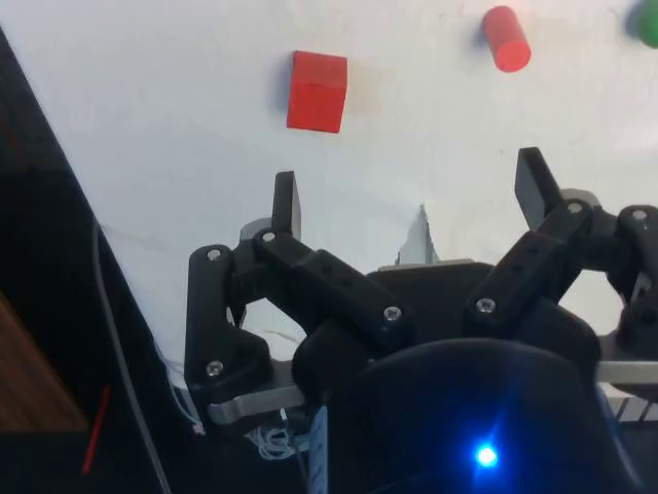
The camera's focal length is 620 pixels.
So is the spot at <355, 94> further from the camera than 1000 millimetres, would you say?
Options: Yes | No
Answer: No
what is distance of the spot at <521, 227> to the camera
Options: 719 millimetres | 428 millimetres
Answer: 719 millimetres
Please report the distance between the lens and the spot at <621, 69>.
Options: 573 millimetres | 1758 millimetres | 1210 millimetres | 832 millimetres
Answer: 573 millimetres
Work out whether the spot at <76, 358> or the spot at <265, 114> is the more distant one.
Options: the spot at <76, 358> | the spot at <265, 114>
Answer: the spot at <76, 358>
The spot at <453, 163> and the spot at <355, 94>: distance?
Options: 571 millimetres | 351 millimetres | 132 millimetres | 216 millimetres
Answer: 132 millimetres
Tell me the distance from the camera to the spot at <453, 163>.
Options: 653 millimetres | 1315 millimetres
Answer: 653 millimetres
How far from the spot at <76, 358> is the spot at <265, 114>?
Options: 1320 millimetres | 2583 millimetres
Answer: 1320 millimetres
